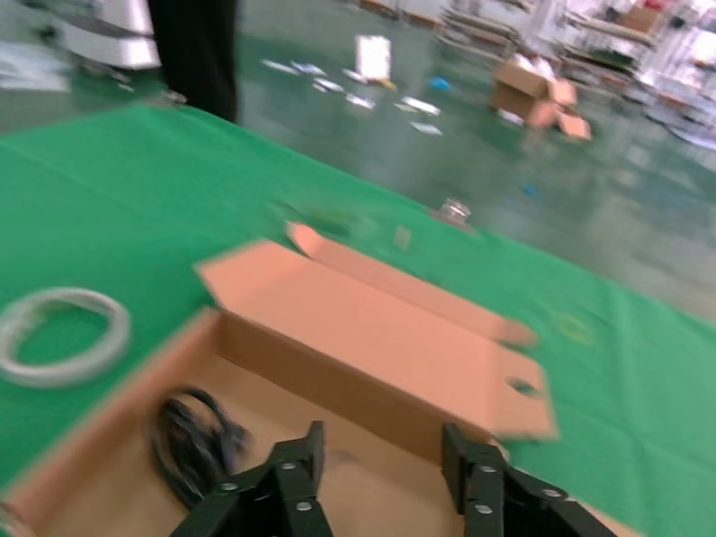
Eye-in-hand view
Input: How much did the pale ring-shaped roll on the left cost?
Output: Can't tell from the photo.
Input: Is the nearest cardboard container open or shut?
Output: It is open.
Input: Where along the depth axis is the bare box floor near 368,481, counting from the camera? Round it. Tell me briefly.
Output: Roughly 32 centimetres from the viewpoint.
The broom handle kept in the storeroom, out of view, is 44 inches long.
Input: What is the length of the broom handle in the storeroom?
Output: 44 inches.
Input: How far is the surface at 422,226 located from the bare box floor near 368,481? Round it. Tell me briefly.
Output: Roughly 39 centimetres.
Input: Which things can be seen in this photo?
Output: A cardboard box, a black cable, a roll of tape, black gripper jaws, a green-covered table, and scattered items on the floor behind it.
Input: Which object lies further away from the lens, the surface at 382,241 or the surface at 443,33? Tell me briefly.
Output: That's the surface at 443,33.
